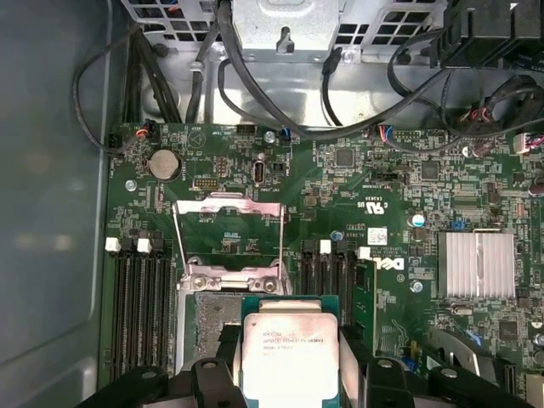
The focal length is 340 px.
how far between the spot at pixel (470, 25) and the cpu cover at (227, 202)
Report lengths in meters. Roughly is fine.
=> 0.16 meters
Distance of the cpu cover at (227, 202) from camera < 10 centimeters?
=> no
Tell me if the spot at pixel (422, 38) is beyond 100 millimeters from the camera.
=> yes
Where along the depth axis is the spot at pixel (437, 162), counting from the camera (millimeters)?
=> 229 millimeters
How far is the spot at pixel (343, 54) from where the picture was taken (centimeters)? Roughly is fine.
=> 25 centimeters
